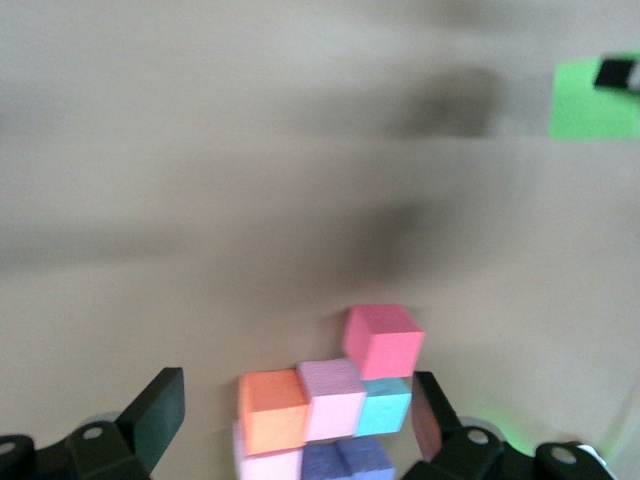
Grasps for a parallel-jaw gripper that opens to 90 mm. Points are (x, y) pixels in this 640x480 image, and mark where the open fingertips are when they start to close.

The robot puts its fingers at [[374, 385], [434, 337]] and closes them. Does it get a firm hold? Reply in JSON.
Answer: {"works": false, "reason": "slips"}

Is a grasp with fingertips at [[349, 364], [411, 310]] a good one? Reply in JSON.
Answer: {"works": true}

